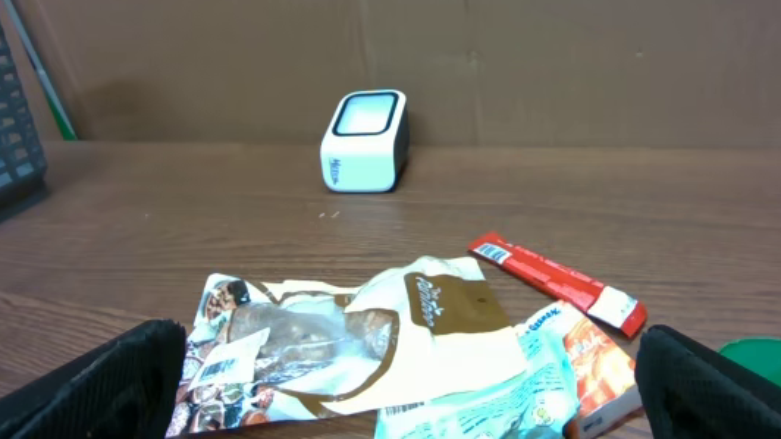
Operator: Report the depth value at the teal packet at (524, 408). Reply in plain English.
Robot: The scene depth at the teal packet at (524, 408) is 9.5 inches.
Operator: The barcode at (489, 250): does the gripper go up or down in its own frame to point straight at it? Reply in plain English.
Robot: For pointing at the barcode at (489, 250), the required vertical shift in the tool frame is down.
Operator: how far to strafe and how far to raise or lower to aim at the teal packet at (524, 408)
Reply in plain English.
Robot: Aligning the claw with the teal packet at (524, 408) in the gripper's own frame takes 2.2 inches right and 5.4 inches down.
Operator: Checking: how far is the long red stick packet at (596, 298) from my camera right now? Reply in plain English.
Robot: Measured from the camera, the long red stick packet at (596, 298) is 13.5 inches away.
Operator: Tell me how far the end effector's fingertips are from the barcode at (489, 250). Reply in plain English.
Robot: The Euclidean distance from the gripper fingertips to the barcode at (489, 250) is 13.3 inches.
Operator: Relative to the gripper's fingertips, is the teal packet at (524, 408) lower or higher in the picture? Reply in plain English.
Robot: In the picture, the teal packet at (524, 408) appears lower than the gripper's fingertips.
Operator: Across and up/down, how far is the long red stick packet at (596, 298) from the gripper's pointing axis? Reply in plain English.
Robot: The in-plane displacement from the gripper axis to the long red stick packet at (596, 298) amounts to 5.2 inches right and 6.1 inches down.
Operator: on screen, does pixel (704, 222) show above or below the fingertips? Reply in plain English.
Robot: Pixel (704, 222) appears above the fingertips in the picture.
